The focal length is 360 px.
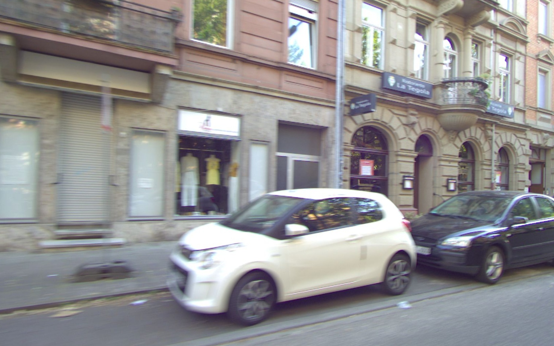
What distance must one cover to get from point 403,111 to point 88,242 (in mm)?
10426

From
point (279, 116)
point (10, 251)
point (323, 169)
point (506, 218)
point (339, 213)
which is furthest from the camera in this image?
point (323, 169)

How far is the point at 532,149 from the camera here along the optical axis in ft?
60.7

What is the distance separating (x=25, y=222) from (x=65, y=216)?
2.51 ft

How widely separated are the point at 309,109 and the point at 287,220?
22.4 ft

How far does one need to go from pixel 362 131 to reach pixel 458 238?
867cm

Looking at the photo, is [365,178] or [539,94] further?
[539,94]

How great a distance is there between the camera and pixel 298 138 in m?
10.8

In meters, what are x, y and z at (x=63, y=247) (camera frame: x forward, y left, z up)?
(7.22, 4.24, -1.42)

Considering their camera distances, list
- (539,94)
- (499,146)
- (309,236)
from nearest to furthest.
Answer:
(309,236)
(499,146)
(539,94)

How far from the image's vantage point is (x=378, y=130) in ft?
41.2

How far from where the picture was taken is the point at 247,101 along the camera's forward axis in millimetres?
9575

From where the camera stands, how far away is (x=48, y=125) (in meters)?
7.46

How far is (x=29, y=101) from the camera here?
7.29 meters

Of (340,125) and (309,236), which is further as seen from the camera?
(340,125)

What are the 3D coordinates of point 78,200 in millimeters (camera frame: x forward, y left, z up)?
(7974, 4335, -585)

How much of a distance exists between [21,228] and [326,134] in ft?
25.8

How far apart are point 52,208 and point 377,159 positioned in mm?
10079

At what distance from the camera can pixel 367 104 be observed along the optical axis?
1044cm

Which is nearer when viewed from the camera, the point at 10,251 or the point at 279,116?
the point at 10,251

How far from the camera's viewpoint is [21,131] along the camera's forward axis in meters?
7.40

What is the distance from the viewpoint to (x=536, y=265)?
6.94 meters

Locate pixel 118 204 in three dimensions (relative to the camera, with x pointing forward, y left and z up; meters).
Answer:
(8.06, 3.51, -0.68)
